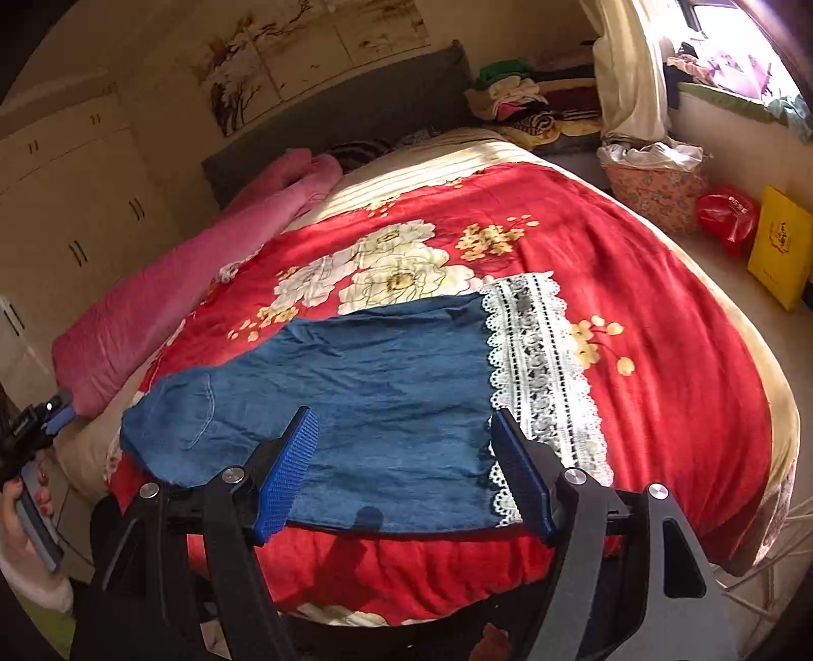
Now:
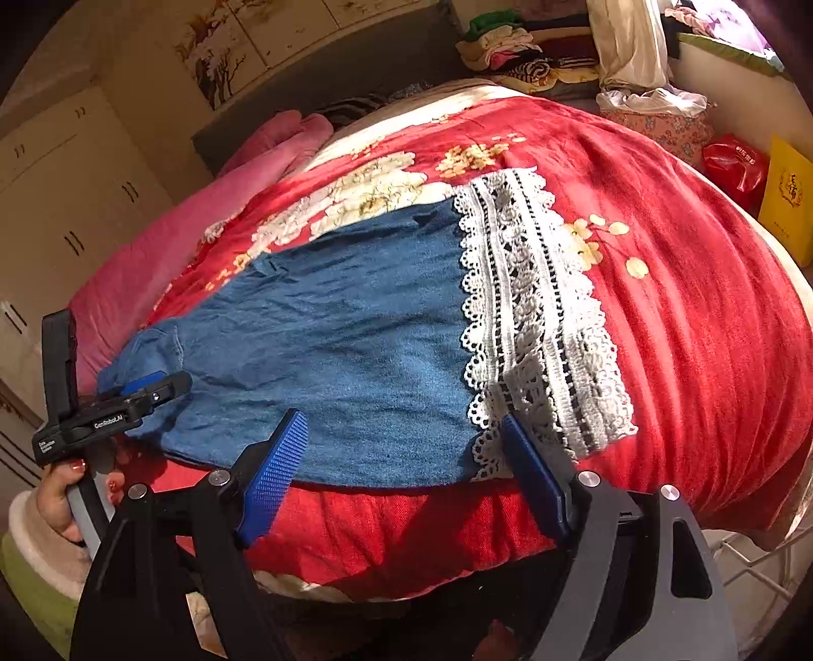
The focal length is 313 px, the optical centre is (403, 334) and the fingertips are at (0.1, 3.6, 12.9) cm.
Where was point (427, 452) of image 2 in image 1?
[462, 507]
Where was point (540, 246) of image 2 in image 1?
[553, 353]
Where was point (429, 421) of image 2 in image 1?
[464, 485]
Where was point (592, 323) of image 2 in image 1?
[592, 420]
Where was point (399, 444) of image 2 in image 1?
[441, 502]
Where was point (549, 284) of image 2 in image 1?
[559, 387]
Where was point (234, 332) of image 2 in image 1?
[277, 395]
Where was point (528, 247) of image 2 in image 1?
[543, 354]
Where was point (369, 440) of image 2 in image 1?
[418, 499]
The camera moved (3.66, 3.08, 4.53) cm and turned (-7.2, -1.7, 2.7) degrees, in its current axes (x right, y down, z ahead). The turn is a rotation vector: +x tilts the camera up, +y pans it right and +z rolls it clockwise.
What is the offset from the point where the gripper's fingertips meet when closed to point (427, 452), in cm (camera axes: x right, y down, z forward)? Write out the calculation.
Match in image 1: (462, 507)
Lens distortion: too large to triangulate
Depth by eye: about 12.8 cm
Right of the camera: about 1.0 cm
Down from the camera: about 5.1 cm
From the fingertips = (right, down, depth) - fingertips = (1.0, 5.1, 12.8) - (0.1, 3.6, 12.9) = (0.9, 1.5, -0.1) cm
Between the fingers? maybe
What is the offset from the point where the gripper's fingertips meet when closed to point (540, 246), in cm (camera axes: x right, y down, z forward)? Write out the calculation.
Match in image 1: (553, 353)
Lens distortion: too large to triangulate
Depth by eye: about 15.7 cm
Right of the camera: about 7.6 cm
Down from the camera: about -4.9 cm
From the fingertips = (right, down, depth) - fingertips = (7.6, -4.9, 15.7) - (0.1, 3.6, 12.9) = (7.5, -8.5, 2.8) cm
Between the fingers? no
